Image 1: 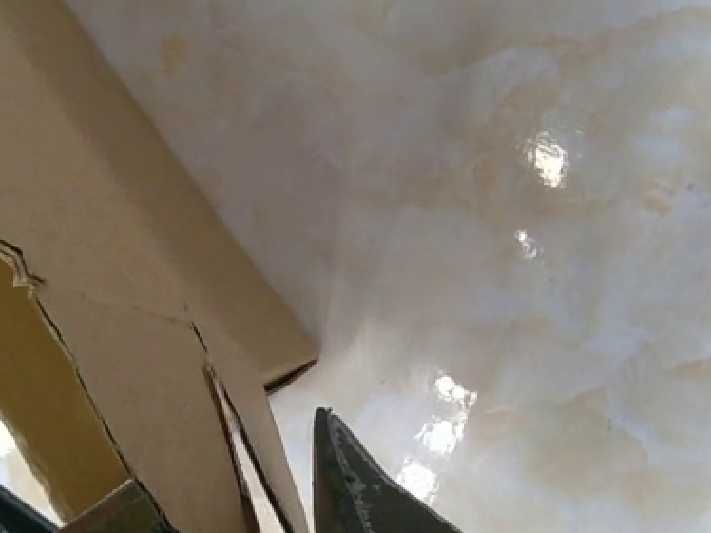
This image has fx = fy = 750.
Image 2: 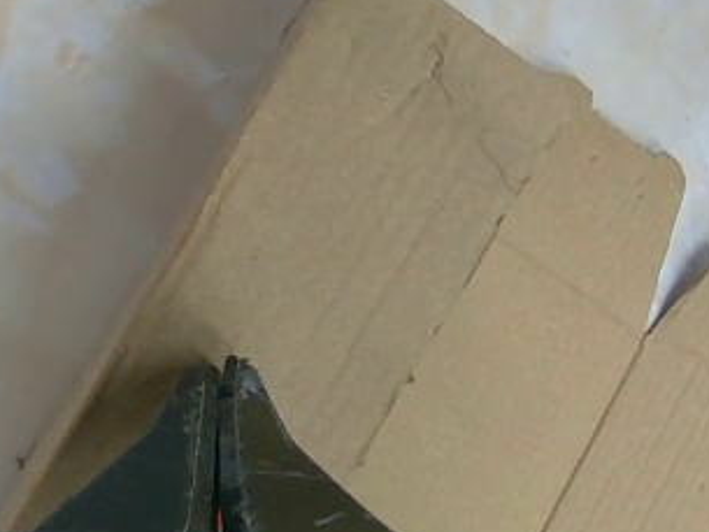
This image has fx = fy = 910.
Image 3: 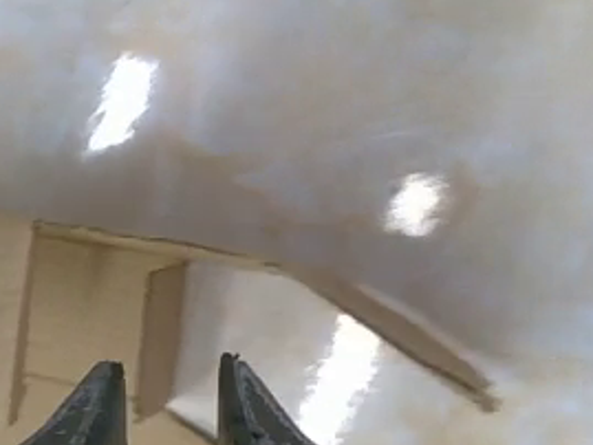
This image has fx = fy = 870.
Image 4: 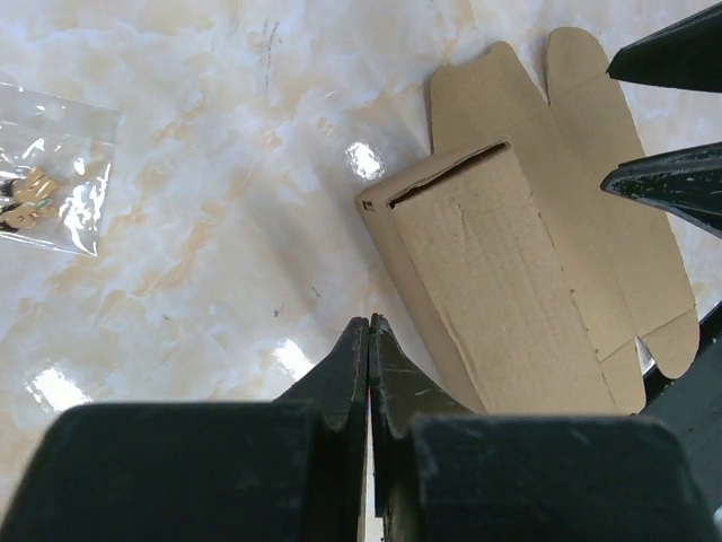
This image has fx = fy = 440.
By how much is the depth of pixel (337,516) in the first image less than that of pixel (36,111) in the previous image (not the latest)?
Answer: 19.8 cm
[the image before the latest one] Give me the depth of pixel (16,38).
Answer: 29.6 cm
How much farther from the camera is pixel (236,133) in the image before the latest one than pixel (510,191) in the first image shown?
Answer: 4.8 cm
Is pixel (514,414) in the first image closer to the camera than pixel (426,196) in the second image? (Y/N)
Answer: N
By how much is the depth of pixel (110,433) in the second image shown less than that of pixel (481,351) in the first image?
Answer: 9.0 cm
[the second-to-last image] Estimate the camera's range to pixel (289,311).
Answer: 26.9 cm
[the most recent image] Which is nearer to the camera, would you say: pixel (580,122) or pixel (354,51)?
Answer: Pixel (354,51)
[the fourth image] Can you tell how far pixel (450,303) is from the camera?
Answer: 16.4 cm
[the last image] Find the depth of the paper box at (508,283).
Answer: 16.5 cm
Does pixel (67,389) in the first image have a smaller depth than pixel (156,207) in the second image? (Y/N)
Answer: N
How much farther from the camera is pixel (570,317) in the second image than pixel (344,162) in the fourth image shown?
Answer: 3.9 cm
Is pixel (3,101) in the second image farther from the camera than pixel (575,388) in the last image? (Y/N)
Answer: Y
